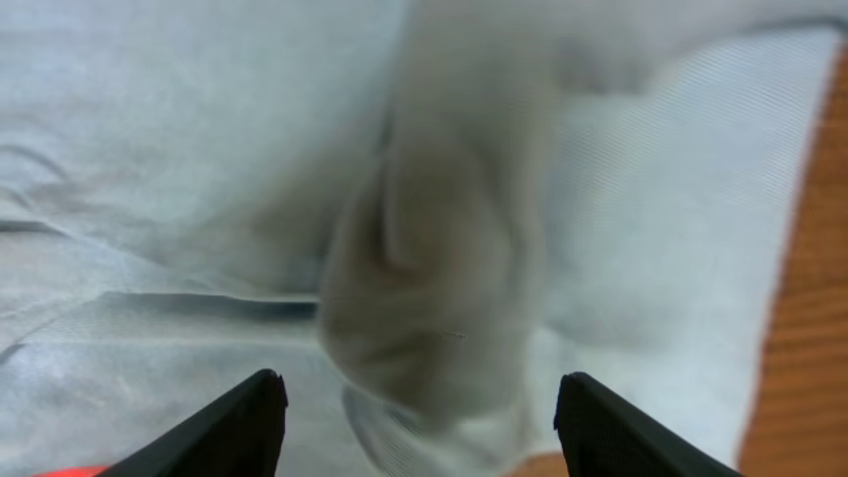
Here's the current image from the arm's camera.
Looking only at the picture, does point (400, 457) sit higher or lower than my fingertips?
lower
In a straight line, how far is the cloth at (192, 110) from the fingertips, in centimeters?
10cm
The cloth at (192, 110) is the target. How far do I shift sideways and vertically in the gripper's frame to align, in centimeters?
left by 6cm / up by 5cm
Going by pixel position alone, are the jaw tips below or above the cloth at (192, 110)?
below
